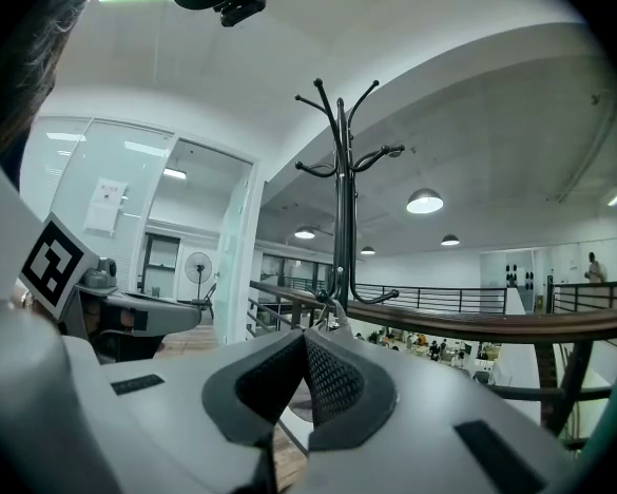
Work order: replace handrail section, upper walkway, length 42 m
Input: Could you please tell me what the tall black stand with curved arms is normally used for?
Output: Hanging coats and hats
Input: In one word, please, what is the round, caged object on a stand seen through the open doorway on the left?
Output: Fan
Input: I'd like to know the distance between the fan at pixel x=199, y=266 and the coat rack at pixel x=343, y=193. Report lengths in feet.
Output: 14.2 feet.
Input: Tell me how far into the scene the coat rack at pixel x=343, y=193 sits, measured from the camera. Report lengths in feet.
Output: 1.3 feet.
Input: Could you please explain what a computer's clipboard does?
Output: It temporarily holds copied or cut data so that it can be pasted elsewhere.
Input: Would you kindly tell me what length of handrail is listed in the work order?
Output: 42 m
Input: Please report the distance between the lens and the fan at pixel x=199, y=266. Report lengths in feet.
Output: 11.8 feet.
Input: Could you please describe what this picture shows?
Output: A wide-angle view from a gripper shows its jaws near a black coat rack beside a railing, in an upper-level indoor space with glass partitions and a busy floor below.
